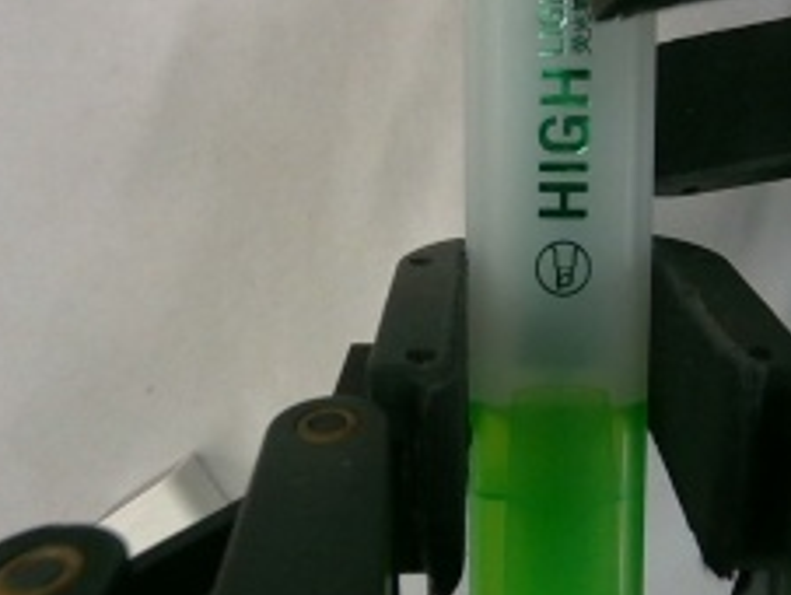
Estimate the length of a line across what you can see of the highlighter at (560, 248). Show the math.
True span ~ 2.0 cm
Endpoints: (467, 248), (649, 248)
Apparent span = 649 - 467 = 182 px
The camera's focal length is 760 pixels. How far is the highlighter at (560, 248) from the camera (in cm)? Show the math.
Depth = focal length * true span / apparent span = 760 * 2.0 / 182 = 8.4 cm
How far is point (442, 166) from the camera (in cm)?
17.1
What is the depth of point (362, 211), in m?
0.168
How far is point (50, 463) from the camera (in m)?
0.156
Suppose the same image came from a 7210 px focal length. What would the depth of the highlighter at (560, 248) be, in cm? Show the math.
Depth = focal length * true span / apparent span = 7210 * 2.0 / 182 = 79.2 cm
